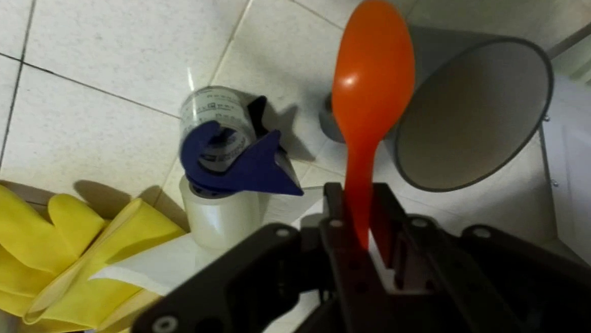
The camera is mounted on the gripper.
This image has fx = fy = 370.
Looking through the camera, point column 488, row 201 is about 424 millimetres away.
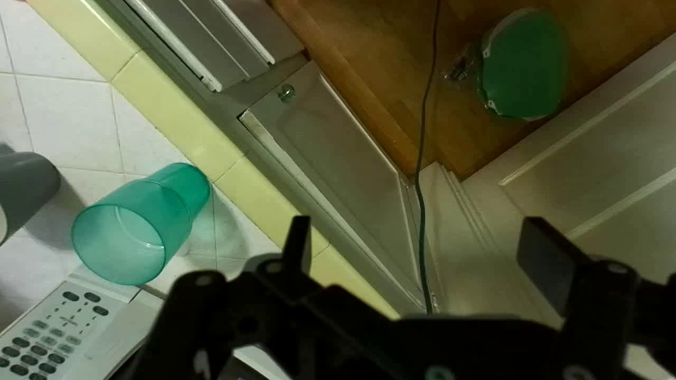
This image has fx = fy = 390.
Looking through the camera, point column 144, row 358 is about 81 millimetres away.
